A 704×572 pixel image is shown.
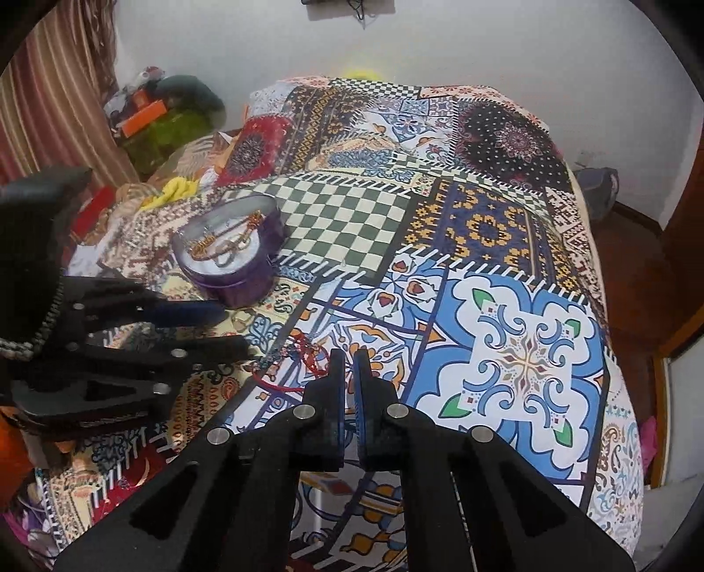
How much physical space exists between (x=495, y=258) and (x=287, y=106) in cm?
56.3

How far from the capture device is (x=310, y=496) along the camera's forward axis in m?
0.10

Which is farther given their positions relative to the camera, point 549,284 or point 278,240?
point 278,240

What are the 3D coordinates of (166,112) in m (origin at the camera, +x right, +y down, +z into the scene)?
(-1.010, -1.020, 1.055)

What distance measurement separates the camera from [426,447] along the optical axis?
6.3cm

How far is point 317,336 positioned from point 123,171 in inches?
78.68

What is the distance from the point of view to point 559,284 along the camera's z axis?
6.40 inches

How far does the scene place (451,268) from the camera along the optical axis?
189mm

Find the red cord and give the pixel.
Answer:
[308, 352]

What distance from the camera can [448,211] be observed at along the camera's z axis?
22.5cm

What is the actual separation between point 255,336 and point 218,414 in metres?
0.06

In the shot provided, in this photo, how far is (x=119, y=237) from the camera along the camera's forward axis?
11.84 inches

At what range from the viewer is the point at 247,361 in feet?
0.53

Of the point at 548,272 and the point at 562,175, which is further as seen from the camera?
the point at 562,175

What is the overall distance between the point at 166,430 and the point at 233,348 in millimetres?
68

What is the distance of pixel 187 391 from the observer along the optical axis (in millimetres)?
139

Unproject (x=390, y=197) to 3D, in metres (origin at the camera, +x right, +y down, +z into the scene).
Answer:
(0.043, -0.086, 0.238)

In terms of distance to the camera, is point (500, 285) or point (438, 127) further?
point (438, 127)
